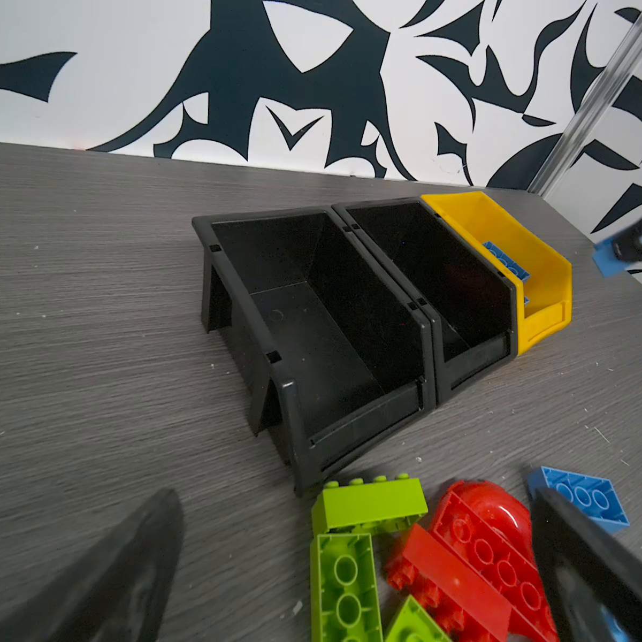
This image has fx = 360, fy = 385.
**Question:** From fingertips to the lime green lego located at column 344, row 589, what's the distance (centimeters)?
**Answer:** About 12.8 cm.

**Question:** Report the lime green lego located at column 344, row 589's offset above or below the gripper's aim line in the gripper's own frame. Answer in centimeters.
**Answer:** Down 12.0 cm.

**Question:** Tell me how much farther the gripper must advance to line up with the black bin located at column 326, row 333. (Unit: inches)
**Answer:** About 8.7 in.

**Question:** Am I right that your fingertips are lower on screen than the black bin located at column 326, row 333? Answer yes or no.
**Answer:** Yes.

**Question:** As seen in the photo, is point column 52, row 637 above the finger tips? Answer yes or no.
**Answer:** No.

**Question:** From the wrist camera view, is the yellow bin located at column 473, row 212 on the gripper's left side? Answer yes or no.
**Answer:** No.

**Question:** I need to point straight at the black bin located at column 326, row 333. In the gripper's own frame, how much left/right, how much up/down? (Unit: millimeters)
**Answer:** Left 19 mm; down 78 mm.

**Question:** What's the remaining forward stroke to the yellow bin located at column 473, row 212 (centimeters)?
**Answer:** About 40.7 cm.

